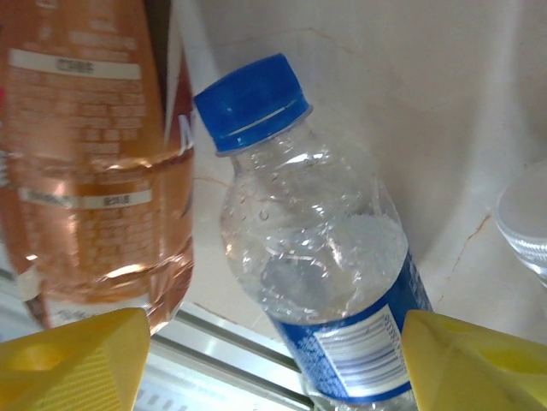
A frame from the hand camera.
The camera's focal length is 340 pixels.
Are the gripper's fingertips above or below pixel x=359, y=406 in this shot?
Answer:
Above.
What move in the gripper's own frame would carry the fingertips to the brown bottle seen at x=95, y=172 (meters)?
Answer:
0.044 meters left / 0.043 meters up / 0.006 meters forward.
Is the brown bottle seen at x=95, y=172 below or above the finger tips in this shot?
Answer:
Above.
